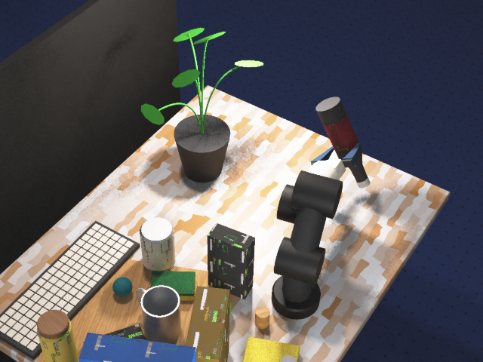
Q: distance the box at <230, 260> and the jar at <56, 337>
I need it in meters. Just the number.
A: 0.39
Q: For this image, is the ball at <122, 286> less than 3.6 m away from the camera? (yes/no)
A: Yes
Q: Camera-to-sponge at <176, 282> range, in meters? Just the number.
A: 1.80
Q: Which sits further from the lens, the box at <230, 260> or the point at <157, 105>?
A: point at <157, 105>
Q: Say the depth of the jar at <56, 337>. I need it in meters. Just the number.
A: 1.57
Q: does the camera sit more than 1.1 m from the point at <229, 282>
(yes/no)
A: Yes
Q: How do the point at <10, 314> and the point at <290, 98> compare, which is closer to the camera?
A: point at <10, 314>
